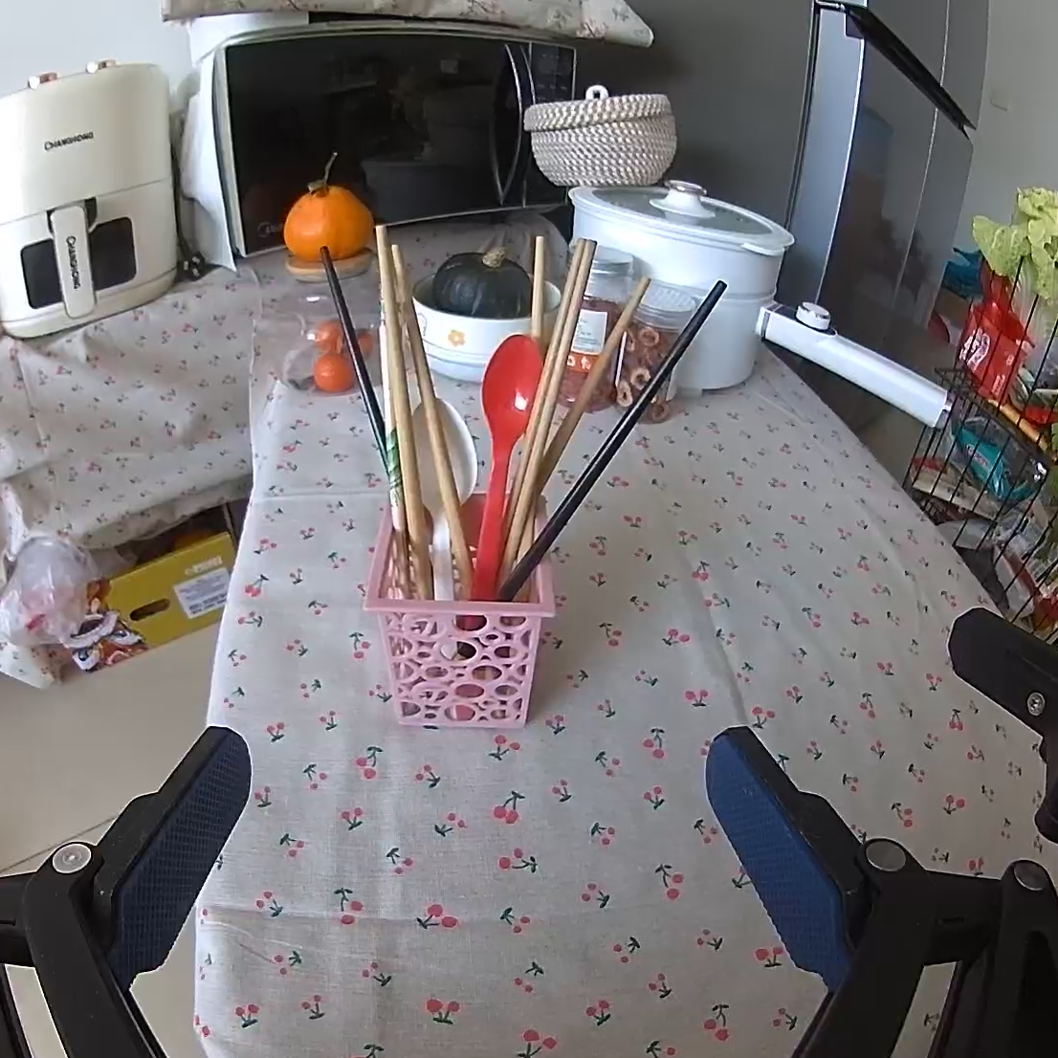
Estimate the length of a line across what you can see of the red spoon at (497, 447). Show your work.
Actual size ~ 10.6 cm
Endpoints: (474, 558), (521, 334)
Apparent size = sqrt((521 - 474)**2 + (558 - 334)**2) = 229 px
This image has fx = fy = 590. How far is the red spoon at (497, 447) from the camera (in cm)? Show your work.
Depth = focal length * actual size / apparent size = 590 * 10.6 / 229 = 27.3 cm
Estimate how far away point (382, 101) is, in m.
0.48
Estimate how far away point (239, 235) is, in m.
0.50
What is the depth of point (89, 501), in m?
0.56
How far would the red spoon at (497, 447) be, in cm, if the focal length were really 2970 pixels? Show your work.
Depth = focal length * actual size / apparent size = 2970 * 10.6 / 229 = 137.5 cm
